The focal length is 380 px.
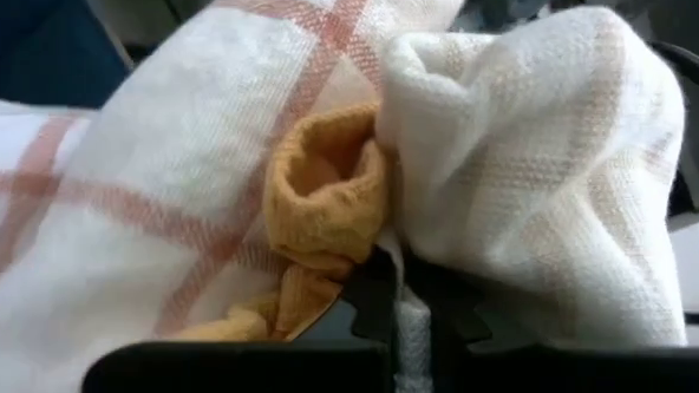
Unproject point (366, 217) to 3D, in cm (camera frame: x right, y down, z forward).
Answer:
(0.4, 0.5, 9.1)

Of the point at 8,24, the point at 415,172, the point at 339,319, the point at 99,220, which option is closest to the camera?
the point at 339,319

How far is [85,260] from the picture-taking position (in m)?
0.11

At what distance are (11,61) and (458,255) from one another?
1.438ft

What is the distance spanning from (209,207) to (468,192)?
0.07 meters

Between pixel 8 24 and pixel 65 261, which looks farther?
pixel 8 24

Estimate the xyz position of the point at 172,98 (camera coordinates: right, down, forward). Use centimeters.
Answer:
(-5.4, -3.0, 11.8)

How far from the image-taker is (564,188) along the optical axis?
7.4cm

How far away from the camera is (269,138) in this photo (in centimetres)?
11.4

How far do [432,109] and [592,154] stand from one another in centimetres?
3.3

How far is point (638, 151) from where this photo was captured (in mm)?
78

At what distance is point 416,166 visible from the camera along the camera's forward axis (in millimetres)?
86

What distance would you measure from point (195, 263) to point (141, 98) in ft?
0.18

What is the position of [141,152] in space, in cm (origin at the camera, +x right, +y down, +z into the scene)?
(-6.2, -1.3, 11.4)

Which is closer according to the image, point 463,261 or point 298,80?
point 463,261

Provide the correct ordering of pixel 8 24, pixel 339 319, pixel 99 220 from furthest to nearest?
1. pixel 8 24
2. pixel 99 220
3. pixel 339 319

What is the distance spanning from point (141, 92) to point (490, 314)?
0.12 meters

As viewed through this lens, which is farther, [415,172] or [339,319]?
[415,172]

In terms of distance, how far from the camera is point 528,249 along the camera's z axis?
0.07m

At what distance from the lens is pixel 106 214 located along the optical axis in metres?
0.11

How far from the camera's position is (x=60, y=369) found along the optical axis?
10.4 centimetres

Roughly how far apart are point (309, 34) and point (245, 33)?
2.1 cm

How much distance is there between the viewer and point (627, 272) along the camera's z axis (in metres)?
0.07
